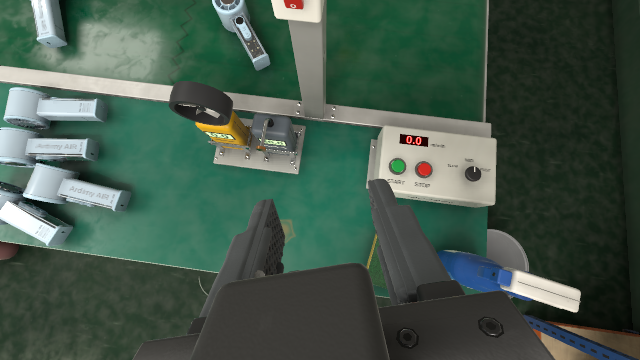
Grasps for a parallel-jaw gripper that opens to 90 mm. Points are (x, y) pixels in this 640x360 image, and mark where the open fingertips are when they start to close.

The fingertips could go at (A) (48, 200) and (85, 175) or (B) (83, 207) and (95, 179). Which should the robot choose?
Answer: B

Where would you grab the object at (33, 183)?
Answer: [[82, 209], [95, 177]]

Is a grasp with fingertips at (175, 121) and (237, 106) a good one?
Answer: No

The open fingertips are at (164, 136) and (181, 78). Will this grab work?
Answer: No

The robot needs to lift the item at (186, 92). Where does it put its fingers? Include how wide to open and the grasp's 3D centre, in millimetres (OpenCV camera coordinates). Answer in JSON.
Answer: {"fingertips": [[191, 127], [225, 79]], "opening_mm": 82, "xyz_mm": [-153, -106, 377]}

